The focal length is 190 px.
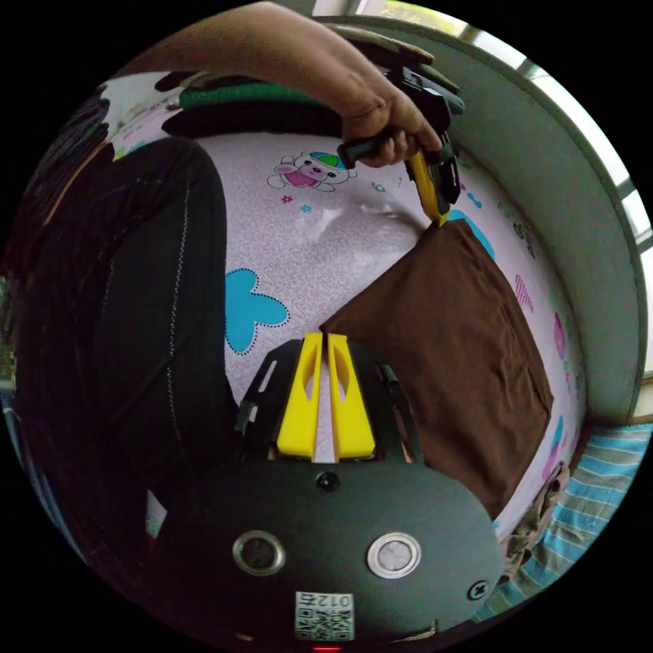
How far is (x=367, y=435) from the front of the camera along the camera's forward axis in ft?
0.203

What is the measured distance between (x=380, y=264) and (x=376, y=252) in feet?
0.063

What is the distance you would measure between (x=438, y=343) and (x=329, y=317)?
0.130 metres

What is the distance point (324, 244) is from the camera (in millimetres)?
216

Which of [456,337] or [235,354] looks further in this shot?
[456,337]

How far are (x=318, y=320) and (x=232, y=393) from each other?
0.114 metres

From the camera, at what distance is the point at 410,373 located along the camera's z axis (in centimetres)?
18.6

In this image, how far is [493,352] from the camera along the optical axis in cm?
22.1

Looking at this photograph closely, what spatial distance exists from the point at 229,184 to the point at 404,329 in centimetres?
32.2

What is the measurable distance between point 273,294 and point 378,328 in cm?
11.4

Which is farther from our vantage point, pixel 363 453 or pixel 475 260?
pixel 475 260

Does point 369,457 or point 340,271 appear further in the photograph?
point 340,271

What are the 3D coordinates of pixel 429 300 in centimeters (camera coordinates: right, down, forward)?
(12.3, -3.9, 21.0)

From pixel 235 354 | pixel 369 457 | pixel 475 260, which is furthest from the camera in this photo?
pixel 475 260

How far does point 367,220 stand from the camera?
23.5cm

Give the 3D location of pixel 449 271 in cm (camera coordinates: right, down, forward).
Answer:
(17.2, -8.6, 22.9)

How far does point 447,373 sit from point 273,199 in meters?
0.316

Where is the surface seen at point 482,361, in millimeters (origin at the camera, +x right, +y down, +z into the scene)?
(218, 41, 213)

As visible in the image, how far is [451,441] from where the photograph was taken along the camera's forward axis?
183 mm

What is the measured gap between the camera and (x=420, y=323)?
0.655ft

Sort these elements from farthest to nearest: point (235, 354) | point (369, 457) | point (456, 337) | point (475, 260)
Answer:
point (475, 260) → point (456, 337) → point (235, 354) → point (369, 457)

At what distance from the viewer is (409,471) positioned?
4.5cm

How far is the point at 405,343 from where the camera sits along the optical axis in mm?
191
